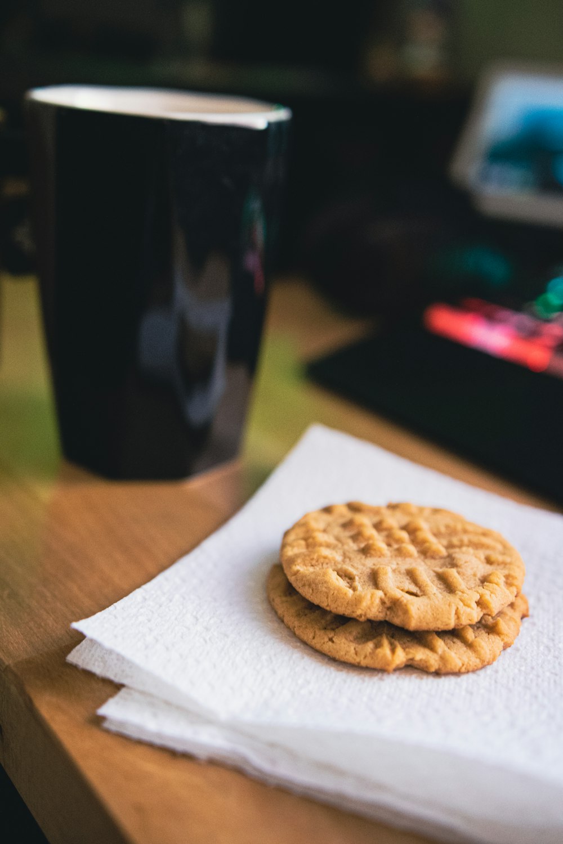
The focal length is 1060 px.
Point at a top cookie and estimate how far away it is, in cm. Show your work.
Location: (402, 565)
Edge pixels: (282, 550), (523, 579)
Apparent size = sqrt((523 - 282)^2 + (579 - 550)^2) = 243 px
Physical size ≈ 6.5 cm
Distance from the camera = focal length * physical size / apparent size = 1060 * 6.5 / 243 = 28.4 cm
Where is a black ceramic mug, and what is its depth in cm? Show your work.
Location: (155, 268)
Edge pixels: (151, 477), (155, 89)
Apparent size = sqrt((155 - 151)^2 + (477 - 89)^2) = 388 px
Physical size ≈ 12.1 cm
Distance from the camera = focal length * physical size / apparent size = 1060 * 12.1 / 388 = 33.1 cm
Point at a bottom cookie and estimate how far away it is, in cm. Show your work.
Location: (394, 638)
Edge pixels: (280, 618), (508, 646)
Apparent size = sqrt((508 - 280)^2 + (646 - 618)^2) = 230 px
Physical size ≈ 5.8 cm
Distance from the camera = focal length * physical size / apparent size = 1060 * 5.8 / 230 = 26.7 cm
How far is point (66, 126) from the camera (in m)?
0.310
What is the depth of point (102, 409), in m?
0.345
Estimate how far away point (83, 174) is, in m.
0.314
